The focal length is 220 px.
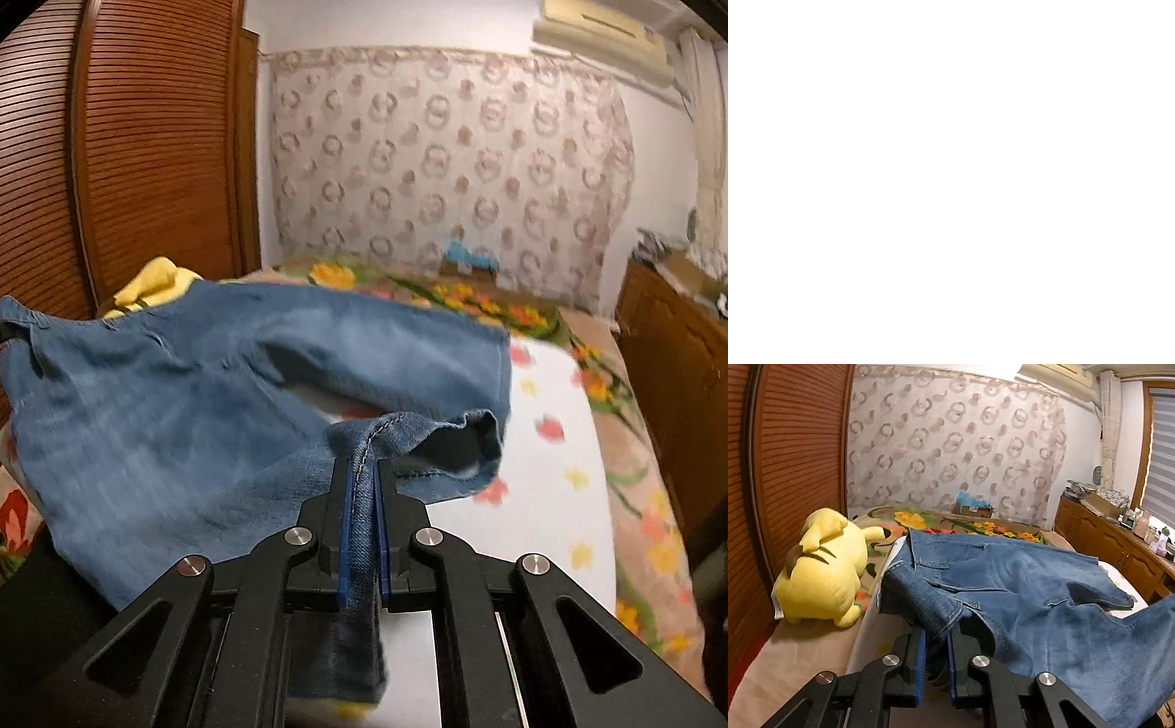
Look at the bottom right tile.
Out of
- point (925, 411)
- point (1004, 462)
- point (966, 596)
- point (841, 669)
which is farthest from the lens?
point (1004, 462)

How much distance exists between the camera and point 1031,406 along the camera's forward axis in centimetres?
173.4

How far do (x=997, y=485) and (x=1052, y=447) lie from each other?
757 mm

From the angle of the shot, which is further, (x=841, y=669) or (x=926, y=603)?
(x=841, y=669)

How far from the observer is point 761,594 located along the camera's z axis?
1.596 ft

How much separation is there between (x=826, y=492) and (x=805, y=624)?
0.667m

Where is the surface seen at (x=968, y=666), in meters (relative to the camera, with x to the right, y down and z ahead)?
(0.007, 0.043, 0.070)

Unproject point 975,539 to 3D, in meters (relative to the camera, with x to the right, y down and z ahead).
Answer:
(0.055, -0.015, 0.503)

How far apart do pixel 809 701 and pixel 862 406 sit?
2232 mm

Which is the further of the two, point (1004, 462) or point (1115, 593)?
point (1004, 462)

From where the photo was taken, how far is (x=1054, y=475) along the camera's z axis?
202.6 centimetres

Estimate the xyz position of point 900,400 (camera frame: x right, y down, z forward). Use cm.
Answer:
(-43.6, -136.9, 164.5)

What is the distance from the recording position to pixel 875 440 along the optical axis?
1.786m

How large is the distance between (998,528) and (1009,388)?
147.0 cm

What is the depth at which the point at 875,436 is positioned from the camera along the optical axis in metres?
1.767

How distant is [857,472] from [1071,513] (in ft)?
7.175

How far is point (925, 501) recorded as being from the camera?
209.7 cm

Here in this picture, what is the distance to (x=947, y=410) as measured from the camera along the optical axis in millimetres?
1738

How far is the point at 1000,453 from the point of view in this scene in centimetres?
195.2

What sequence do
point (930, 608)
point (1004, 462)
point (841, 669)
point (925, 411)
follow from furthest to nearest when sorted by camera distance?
point (1004, 462)
point (925, 411)
point (841, 669)
point (930, 608)

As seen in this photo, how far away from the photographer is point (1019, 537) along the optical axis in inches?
54.80

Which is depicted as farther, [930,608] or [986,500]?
[986,500]

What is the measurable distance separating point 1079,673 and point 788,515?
2.890ft
